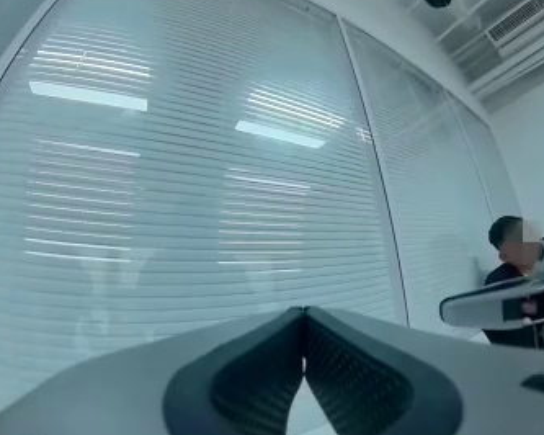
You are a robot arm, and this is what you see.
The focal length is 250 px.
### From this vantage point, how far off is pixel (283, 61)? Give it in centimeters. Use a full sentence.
Relative to the camera, pixel (283, 61) sits at a depth of 71.3 cm.

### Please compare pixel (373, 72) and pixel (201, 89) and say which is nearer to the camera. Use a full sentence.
Looking at pixel (373, 72) and pixel (201, 89), the camera sits closer to pixel (201, 89).

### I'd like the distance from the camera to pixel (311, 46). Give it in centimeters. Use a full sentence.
From the viewpoint of this photo, pixel (311, 46) is 80.3 cm away.

